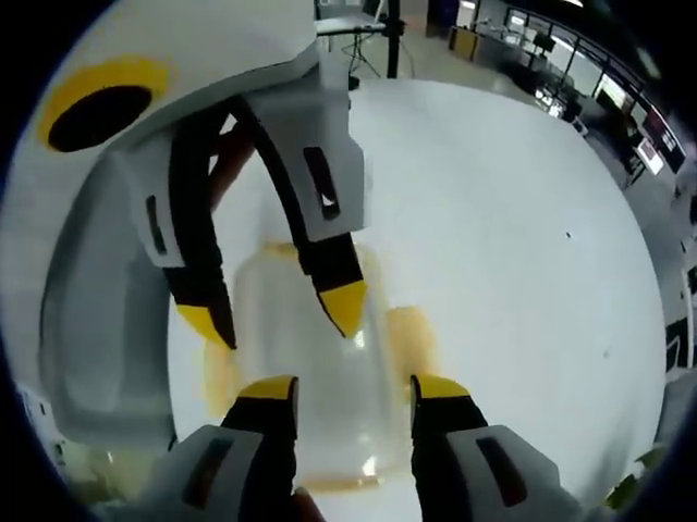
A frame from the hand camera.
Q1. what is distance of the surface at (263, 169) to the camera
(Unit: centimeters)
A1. 30.0

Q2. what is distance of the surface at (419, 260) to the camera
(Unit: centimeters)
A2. 23.7

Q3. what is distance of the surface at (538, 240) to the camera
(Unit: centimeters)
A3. 24.6

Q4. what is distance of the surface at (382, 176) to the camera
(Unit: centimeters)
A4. 28.5

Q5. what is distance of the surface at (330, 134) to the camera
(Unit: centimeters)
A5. 6.3

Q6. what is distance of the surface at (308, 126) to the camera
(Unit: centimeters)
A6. 6.1

